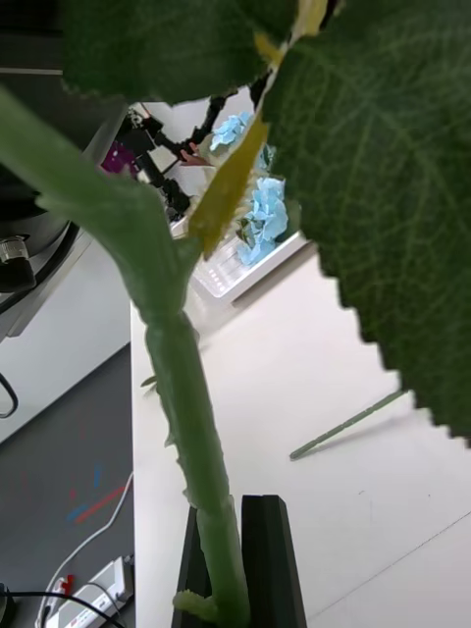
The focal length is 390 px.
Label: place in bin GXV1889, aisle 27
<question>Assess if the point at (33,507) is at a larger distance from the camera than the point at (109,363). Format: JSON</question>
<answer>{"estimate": false}</answer>
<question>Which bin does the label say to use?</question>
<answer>GXV1889</answer>
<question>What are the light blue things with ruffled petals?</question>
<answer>Blue flowers</answer>
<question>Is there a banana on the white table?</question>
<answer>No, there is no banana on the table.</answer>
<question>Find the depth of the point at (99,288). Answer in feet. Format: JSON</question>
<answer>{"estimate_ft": 8.1}</answer>
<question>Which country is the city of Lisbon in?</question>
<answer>Portugal</answer>
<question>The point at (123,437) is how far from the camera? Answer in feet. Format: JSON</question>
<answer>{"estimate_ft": 6.5}</answer>
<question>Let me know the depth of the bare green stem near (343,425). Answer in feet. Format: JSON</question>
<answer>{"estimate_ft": 1.2}</answer>
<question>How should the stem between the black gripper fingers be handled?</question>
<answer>Grip it gently but firmly so that it doesn't slip or get crushed.</answer>
